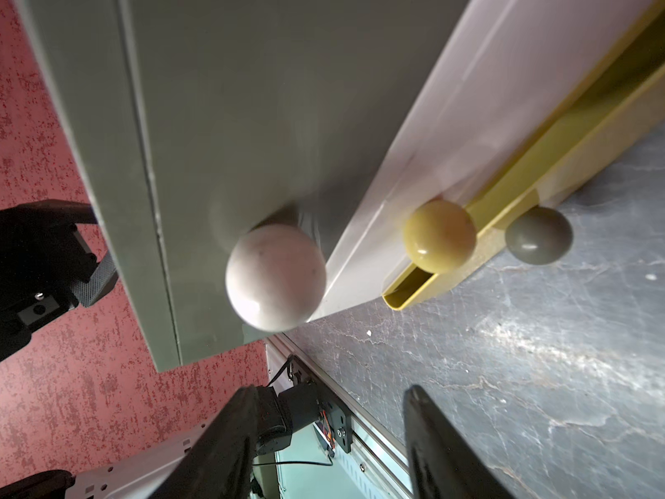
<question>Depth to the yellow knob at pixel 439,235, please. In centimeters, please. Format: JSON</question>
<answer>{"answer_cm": 11.2}</answer>
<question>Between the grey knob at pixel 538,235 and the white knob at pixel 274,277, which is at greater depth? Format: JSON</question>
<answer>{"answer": "grey knob"}</answer>
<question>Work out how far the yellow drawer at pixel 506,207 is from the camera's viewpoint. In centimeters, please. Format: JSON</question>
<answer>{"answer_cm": 13.2}</answer>
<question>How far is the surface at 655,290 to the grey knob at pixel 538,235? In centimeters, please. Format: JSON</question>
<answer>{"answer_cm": 6.4}</answer>
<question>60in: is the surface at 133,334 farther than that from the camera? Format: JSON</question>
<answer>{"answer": false}</answer>
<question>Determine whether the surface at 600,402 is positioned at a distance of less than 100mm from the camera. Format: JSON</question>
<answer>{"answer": false}</answer>
